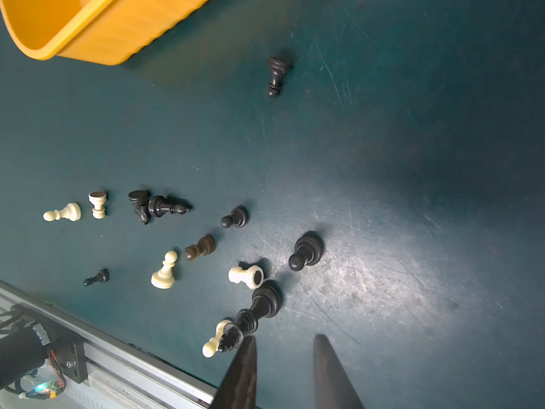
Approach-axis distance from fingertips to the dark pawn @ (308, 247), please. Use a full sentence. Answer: Measured along the approach axis, the fingertips are short of the dark pawn @ (308, 247) by 9.3 centimetres.
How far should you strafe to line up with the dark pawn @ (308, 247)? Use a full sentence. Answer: Measured left/right from the fingertips, the dark pawn @ (308, 247) sits 2.2 centimetres right.
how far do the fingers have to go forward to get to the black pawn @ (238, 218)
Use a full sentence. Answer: The forward offset of the black pawn @ (238, 218) from the gripper's fingertips along the gripper's axis is 12.4 centimetres.
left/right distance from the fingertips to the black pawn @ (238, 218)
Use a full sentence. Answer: Relative to the jaws, the side-to-side position of the black pawn @ (238, 218) is 3.3 centimetres left.
